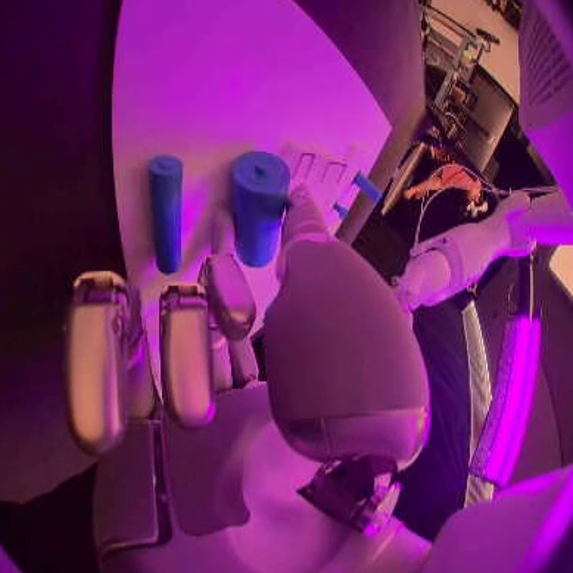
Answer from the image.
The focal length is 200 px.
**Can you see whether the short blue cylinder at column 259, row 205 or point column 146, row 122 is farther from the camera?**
The short blue cylinder at column 259, row 205 sits farther back.

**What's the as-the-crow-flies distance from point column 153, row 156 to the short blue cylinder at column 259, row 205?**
Looks like 5.7 cm.

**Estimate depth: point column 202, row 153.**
Around 8.3 cm.

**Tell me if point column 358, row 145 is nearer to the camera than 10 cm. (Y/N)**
N

